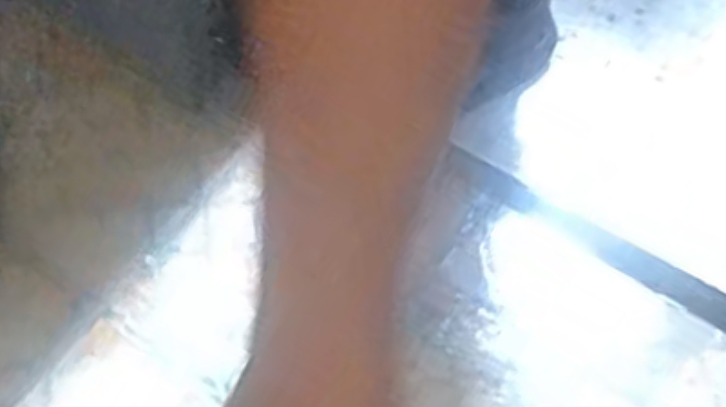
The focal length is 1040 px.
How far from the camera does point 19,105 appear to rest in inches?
38.67

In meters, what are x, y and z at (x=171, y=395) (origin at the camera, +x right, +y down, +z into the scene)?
(-0.157, 0.156, 0.831)

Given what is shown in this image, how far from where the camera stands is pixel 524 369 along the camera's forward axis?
85.2cm

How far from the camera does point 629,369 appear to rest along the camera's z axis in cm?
86.2

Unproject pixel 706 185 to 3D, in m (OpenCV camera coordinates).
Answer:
(0.337, -0.017, 1.081)

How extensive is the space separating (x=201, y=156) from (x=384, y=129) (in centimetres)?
61.2

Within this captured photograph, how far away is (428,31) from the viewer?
1.167 feet

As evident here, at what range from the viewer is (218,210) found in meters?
0.911

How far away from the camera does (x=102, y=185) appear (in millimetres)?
942

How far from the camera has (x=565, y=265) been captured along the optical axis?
903 millimetres

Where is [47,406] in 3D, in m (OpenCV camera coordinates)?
(-0.256, 0.164, 0.818)

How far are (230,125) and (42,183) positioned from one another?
0.184 m

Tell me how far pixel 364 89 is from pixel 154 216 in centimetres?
59.9

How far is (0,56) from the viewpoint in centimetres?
100.6

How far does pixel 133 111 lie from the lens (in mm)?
980
